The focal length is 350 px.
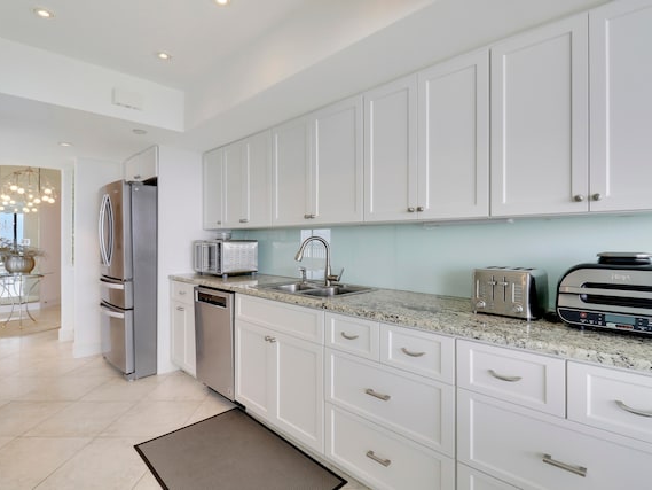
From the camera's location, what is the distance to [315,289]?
254cm

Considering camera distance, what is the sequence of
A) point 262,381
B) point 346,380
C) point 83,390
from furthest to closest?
point 83,390
point 262,381
point 346,380

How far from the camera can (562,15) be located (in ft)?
4.41

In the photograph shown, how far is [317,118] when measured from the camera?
237 centimetres

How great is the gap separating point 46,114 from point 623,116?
3.46 m

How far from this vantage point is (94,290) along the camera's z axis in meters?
4.12

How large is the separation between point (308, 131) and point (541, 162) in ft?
4.92

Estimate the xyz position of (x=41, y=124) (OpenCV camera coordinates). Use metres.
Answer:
(-2.28, -0.97, 2.92)

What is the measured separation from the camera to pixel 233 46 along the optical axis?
2.32 meters

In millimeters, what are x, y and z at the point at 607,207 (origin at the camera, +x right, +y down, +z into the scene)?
(1046, -140, 1254)

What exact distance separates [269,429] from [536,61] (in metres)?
2.55

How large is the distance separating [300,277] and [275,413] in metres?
1.13

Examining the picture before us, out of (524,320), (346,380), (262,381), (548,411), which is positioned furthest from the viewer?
(262,381)

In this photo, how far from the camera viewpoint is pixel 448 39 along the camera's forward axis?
154 centimetres

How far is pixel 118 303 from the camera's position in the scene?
3361 mm

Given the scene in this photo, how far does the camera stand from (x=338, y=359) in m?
1.80

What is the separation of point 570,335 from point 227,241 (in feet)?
8.61

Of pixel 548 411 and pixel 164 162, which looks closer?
pixel 548 411

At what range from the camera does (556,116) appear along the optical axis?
4.46 feet

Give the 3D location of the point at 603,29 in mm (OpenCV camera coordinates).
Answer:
(1021, -792, 1245)

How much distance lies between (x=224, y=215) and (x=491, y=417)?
2.76 metres

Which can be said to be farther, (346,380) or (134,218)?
(134,218)

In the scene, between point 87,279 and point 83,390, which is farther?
point 87,279
